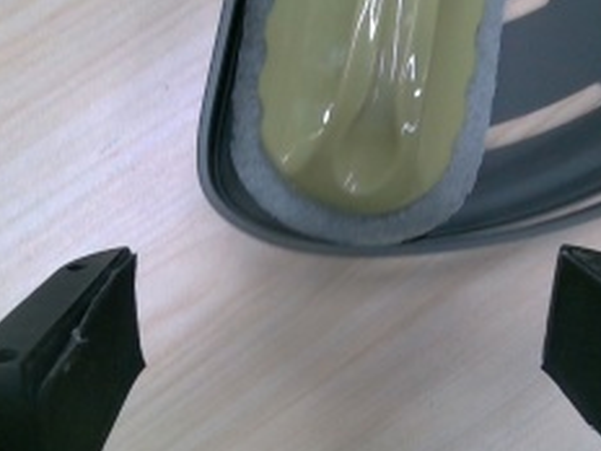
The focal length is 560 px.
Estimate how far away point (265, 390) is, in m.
0.200
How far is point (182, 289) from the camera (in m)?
0.196
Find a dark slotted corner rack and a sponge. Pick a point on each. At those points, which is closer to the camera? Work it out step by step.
Dark slotted corner rack: at (560, 177), depth ≈ 20.0 cm
Sponge: at (358, 149), depth ≈ 15.6 cm
Compare the depths: 15.6 < 20.0
Answer: sponge
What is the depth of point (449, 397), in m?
0.204
